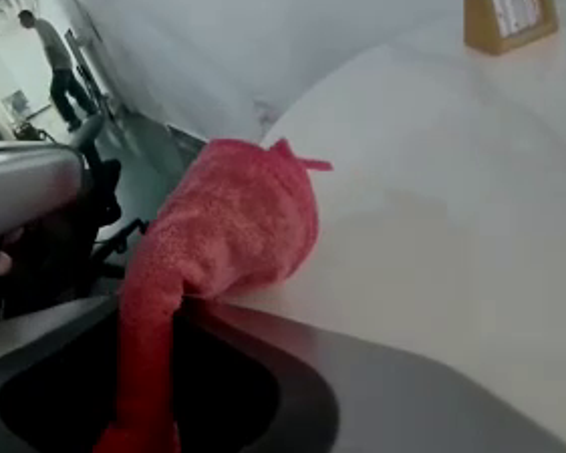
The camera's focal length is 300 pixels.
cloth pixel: x=222, y=218
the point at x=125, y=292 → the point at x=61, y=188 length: 0.050 m.
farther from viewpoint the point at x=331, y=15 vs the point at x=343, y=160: The point at x=331, y=15.
